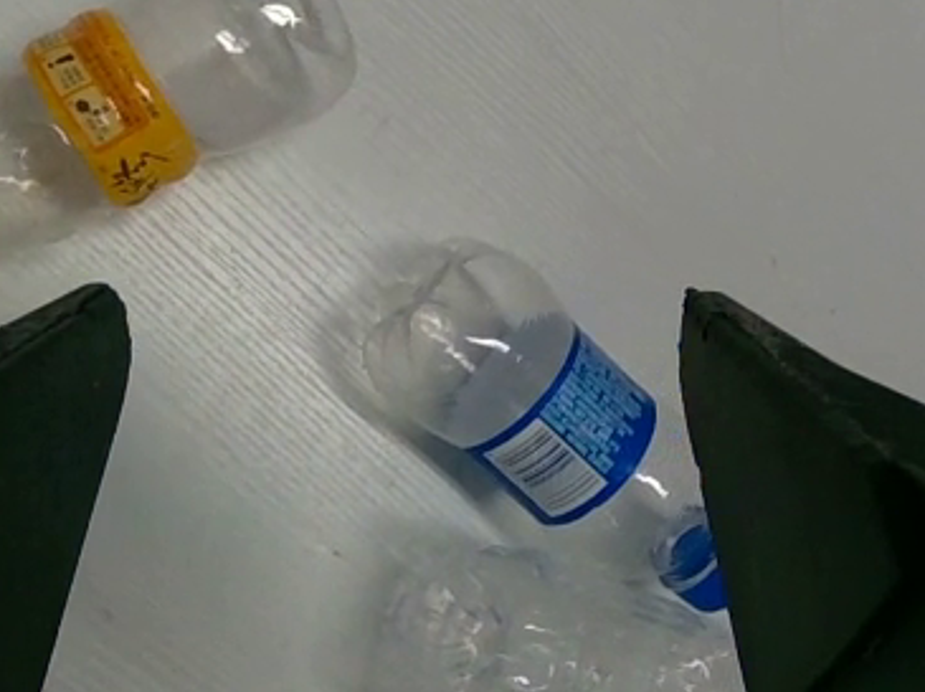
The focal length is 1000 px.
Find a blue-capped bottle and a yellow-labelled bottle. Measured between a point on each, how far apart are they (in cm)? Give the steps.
Blue-capped bottle: at (480, 356), depth: about 30.9 cm
Yellow-labelled bottle: at (226, 51), depth: about 28.9 cm
Offset across the image: about 11.8 cm
Depth offset = 30.9 - 28.9 = 2.0 cm
Straight-line distance = sqrt(offset across the image^2 + depth offset^2) = sqrt(11.8^2 + 2.0^2) = 12.0 cm
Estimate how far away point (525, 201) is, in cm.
37.8
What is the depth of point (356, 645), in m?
0.332
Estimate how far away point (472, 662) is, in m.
0.298
